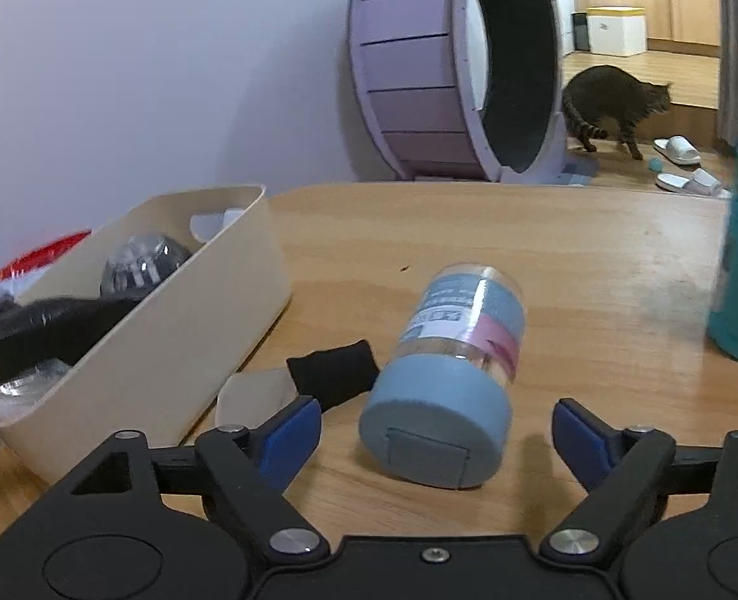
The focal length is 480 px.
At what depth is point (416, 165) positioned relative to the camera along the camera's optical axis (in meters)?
1.182

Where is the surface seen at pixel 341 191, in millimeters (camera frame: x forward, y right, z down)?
(425, -26, -98)

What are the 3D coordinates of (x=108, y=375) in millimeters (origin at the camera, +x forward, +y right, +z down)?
(169, -105, 30)

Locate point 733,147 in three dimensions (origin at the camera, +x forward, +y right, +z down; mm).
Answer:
(1344, 1355, -582)

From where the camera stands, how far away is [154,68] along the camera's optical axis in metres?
0.762

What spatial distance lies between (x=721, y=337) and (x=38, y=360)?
1.001ft

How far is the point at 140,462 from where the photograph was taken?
82mm

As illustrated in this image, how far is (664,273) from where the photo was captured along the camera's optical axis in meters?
0.227

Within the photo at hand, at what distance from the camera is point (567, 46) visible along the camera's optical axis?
8.429 feet

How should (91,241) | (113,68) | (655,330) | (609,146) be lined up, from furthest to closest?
1. (609,146)
2. (113,68)
3. (91,241)
4. (655,330)

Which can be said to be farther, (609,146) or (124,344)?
(609,146)

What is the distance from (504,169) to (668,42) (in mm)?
2494

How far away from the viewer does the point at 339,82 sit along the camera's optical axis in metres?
1.157

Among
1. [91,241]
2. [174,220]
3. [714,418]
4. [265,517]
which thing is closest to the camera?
[265,517]

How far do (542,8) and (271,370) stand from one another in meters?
1.555

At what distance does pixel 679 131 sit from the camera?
153.6 centimetres

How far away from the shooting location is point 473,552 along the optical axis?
0.053m

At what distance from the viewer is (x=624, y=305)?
217 mm

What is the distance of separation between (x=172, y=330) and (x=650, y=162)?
66.74 inches

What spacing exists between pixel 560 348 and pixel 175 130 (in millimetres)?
865

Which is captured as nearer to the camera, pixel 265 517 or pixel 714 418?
pixel 265 517

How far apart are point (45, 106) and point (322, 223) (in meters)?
0.628
